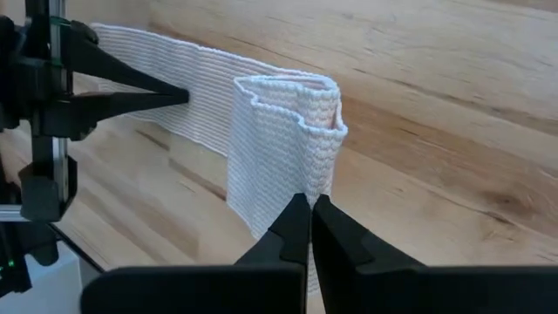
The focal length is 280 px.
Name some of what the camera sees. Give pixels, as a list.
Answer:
- roll [283, 153]

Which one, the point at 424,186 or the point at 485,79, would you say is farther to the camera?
the point at 424,186

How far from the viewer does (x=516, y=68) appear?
120mm

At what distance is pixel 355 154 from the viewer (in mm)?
167

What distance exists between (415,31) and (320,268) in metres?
0.118

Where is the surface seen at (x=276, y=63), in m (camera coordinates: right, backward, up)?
(-0.005, -0.175, 0.059)

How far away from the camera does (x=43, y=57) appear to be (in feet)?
0.564

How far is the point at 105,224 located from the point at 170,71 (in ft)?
0.823

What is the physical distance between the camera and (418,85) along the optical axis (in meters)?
0.140

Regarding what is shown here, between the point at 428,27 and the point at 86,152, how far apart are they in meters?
0.362

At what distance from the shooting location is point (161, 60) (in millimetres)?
214

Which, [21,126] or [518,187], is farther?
[21,126]

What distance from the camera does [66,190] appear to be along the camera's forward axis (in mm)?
197

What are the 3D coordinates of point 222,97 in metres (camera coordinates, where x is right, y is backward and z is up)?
(-0.044, -0.200, 0.043)

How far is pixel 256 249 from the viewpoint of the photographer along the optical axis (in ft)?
0.212

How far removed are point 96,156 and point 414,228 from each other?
1.092ft

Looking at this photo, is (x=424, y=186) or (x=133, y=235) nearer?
(x=424, y=186)

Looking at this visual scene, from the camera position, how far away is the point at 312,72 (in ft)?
0.541
